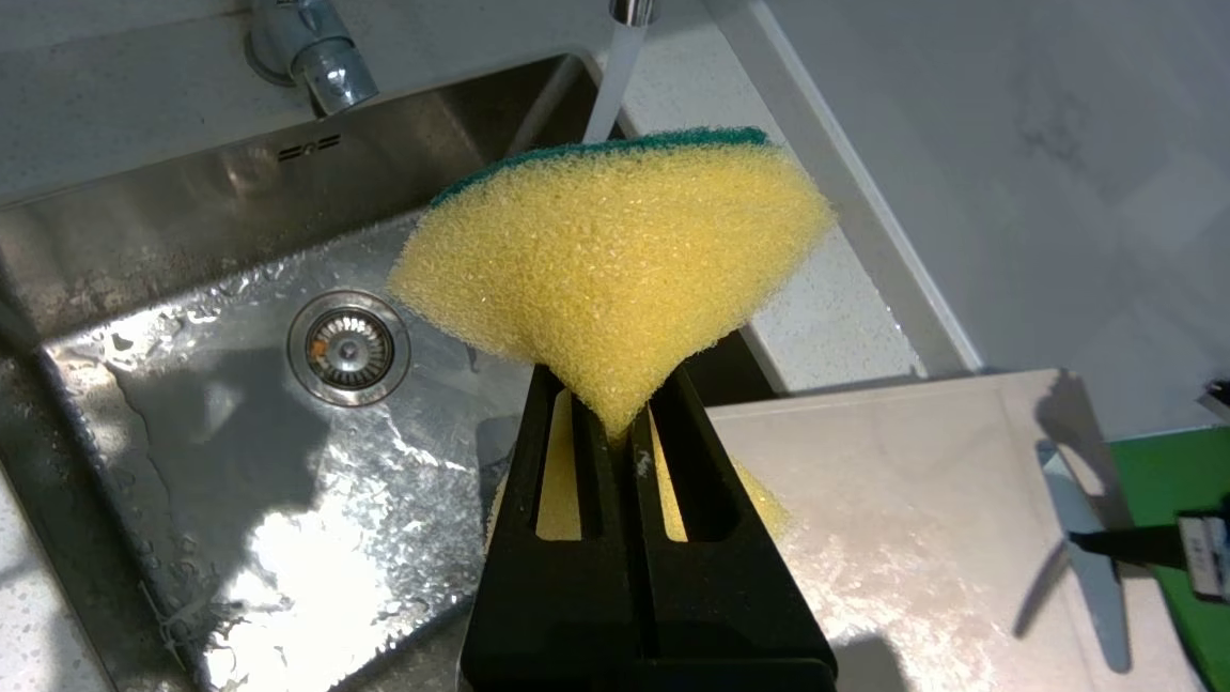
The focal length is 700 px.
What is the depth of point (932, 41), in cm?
49.5
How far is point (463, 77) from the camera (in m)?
0.51
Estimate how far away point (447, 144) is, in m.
0.59
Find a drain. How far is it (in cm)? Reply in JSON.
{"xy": [348, 337], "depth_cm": 64.4}
